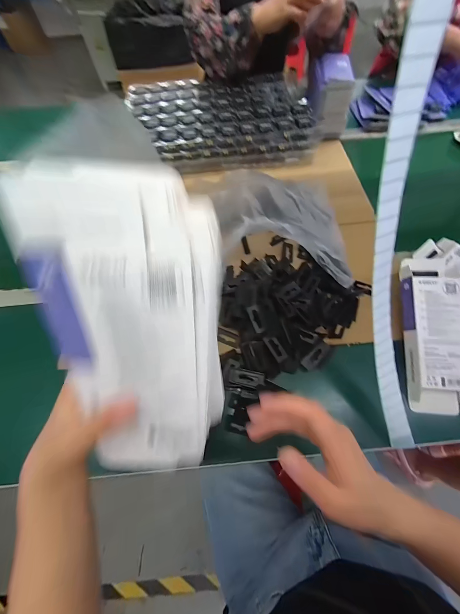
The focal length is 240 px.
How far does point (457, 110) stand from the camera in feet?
2.43

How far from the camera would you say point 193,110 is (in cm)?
62.6

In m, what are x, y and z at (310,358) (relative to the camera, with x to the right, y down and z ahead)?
(0.131, 0.084, 0.391)

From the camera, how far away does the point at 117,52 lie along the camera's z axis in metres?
1.66

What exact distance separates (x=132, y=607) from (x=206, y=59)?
68.24 inches

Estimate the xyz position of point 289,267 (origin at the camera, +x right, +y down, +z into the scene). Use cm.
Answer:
(11.6, -7.7, 46.5)

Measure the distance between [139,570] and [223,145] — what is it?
1394 mm

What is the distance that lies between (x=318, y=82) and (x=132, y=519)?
5.047 feet

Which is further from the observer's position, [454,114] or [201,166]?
[454,114]

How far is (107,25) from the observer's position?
1561 millimetres

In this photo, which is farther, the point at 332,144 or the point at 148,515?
the point at 148,515

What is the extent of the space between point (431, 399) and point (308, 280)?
280 mm

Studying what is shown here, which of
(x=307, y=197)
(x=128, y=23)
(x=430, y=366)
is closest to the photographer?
(x=430, y=366)

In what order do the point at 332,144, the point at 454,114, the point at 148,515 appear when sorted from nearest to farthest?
the point at 332,144, the point at 454,114, the point at 148,515

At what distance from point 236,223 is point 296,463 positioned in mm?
333

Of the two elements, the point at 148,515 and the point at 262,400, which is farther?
the point at 148,515

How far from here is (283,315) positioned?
39.4cm

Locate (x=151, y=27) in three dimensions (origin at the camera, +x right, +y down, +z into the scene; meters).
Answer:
(-0.494, -1.759, 1.505)

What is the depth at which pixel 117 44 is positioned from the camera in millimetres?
1617

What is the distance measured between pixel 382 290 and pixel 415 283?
0.508ft

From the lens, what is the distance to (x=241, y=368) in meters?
0.40

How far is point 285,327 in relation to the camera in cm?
39.1

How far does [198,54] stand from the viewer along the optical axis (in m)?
0.68
